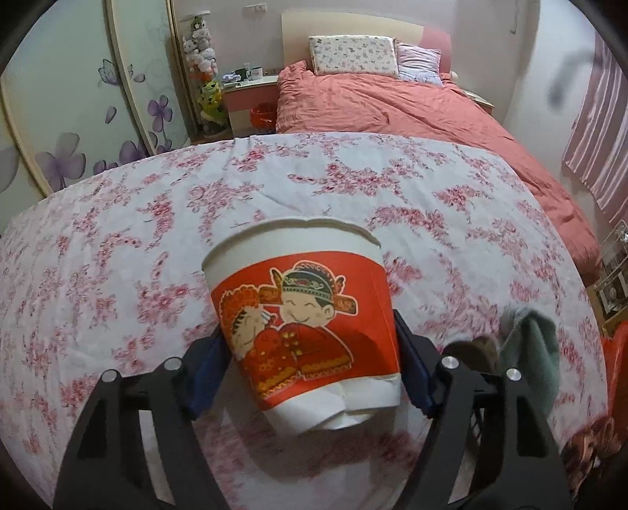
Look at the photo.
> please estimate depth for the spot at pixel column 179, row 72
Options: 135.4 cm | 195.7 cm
135.4 cm
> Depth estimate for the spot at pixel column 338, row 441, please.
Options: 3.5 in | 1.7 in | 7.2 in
3.5 in
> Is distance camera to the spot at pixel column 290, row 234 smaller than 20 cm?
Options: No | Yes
Yes
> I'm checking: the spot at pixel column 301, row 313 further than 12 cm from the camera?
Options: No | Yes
No
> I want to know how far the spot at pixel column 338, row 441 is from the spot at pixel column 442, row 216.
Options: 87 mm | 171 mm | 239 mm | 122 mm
171 mm
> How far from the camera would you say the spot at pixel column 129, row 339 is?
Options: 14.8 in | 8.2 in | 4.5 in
4.5 in
